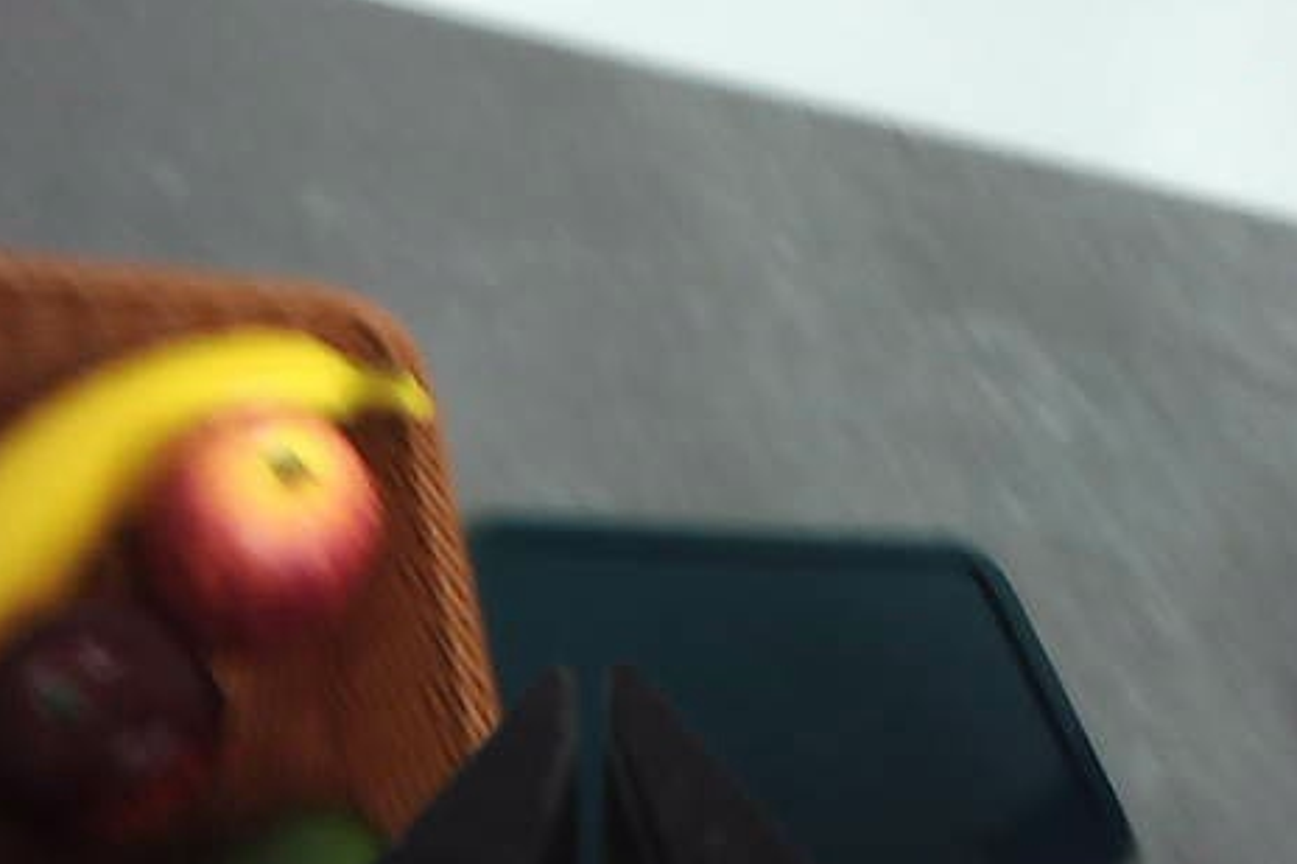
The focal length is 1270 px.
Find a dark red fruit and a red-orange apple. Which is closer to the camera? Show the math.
Dark red fruit: at (96, 720), depth ~ 31.3 cm
Red-orange apple: at (264, 515), depth ~ 36.5 cm
Compare the depths: 31.3 < 36.5
Closer to the camera: dark red fruit
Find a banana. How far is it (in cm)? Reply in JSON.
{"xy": [6, 535], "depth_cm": 35.2}
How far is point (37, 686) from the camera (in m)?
0.31
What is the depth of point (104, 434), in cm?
38.4
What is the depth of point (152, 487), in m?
0.38
